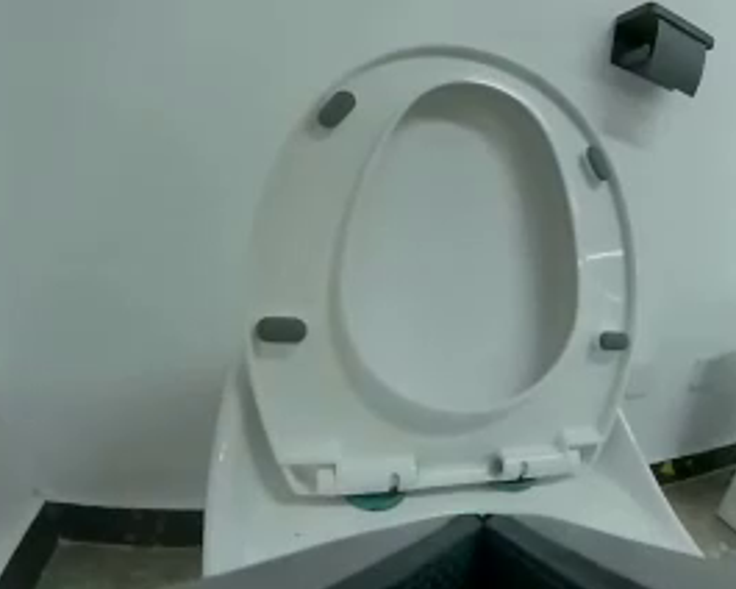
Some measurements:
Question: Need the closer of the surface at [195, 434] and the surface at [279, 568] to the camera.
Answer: the surface at [279, 568]

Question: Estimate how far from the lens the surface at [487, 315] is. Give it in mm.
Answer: 388mm

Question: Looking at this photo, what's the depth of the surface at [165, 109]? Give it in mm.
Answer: 602mm

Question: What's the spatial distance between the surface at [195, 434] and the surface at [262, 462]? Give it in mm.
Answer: 450mm

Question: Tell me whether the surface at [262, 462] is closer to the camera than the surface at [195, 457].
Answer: yes

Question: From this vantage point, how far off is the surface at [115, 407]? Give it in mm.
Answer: 696mm

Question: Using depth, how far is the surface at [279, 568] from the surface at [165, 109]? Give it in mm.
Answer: 677mm

